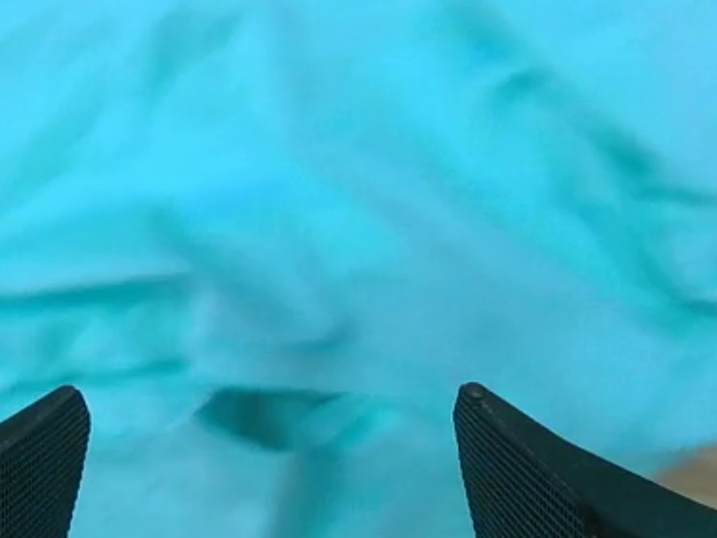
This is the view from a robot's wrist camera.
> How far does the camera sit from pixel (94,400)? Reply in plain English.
From the look of it, pixel (94,400) is 293 mm from the camera.
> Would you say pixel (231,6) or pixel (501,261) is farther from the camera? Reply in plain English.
Out of pixel (231,6) and pixel (501,261), the one further from the camera is pixel (231,6).
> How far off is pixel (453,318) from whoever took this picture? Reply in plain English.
In camera coordinates, pixel (453,318) has a depth of 267 mm.
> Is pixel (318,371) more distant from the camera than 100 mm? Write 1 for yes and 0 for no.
1
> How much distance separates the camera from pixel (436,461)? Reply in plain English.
The camera is separated from pixel (436,461) by 263 mm.
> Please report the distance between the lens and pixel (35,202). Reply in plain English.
From the lens, pixel (35,202) is about 280 mm away.
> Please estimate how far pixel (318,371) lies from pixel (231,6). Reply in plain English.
The real-world distance between pixel (318,371) and pixel (231,6) is approximately 152 mm.
